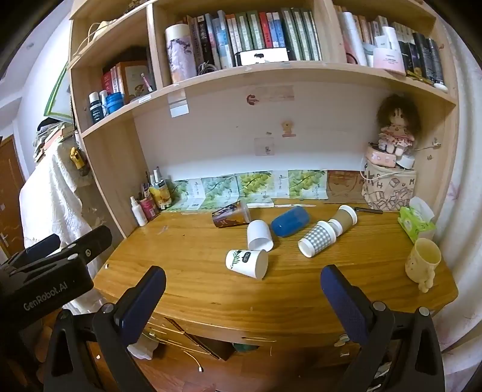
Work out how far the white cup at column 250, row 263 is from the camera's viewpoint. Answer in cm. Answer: ~39.7 cm
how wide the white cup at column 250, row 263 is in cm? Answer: ~5.8 cm
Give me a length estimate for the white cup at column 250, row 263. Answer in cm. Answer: ~10.0 cm
